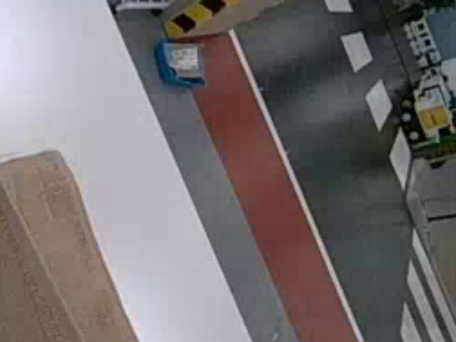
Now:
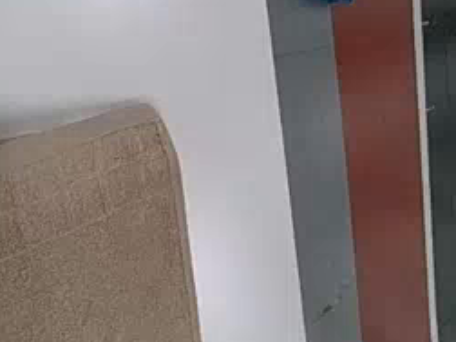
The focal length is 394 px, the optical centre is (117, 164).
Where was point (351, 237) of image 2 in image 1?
[268, 273]
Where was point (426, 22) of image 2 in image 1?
[261, 88]
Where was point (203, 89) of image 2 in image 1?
[131, 177]
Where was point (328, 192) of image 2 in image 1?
[237, 239]
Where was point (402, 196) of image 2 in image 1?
[294, 226]
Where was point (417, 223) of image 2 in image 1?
[312, 246]
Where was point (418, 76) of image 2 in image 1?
[271, 129]
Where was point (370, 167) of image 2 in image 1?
[261, 209]
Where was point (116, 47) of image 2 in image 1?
[71, 162]
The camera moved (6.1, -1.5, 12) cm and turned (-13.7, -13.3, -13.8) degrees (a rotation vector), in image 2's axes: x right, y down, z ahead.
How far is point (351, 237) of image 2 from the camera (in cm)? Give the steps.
In image 1: (268, 273)
Lens distortion: small
With the camera's turn undone = (268, 273) rotated by (13.7, 13.3, 13.8) degrees = (351, 229)
Disparity in y = 229 - 237 = -8 px, too small to triangulate
Depth: about 198.1 cm
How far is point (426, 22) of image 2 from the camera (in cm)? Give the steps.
In image 1: (261, 88)
Lens distortion: small
With the camera's turn undone = (261, 88) rotated by (13.7, 13.3, 13.8) degrees = (423, 25)
Disparity in x = 423 - 426 = -3 px, too small to triangulate
Depth: about 231.7 cm
